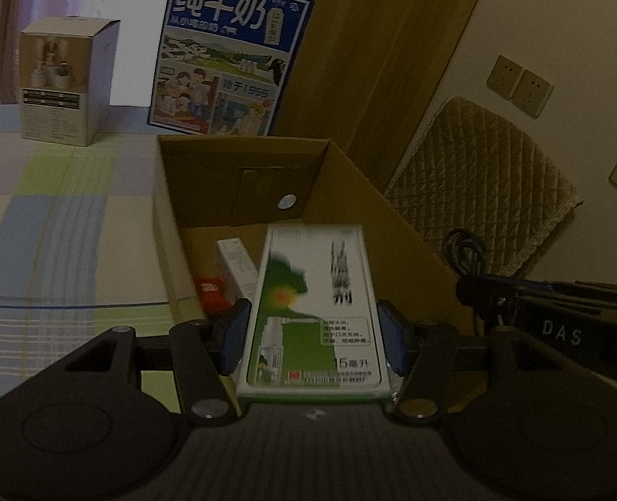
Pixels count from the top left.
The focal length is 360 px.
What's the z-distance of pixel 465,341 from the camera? roughly 3.7 in
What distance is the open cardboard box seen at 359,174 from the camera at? roughly 14.9 in
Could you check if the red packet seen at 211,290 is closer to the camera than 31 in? yes
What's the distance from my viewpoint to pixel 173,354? roughly 3.3 in
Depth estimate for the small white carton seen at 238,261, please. roughly 13.9 in
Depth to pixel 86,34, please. roughly 13.5 in
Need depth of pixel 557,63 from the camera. roughly 20.9 in
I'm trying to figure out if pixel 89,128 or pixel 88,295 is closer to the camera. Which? pixel 88,295
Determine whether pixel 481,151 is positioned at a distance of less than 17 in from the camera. no
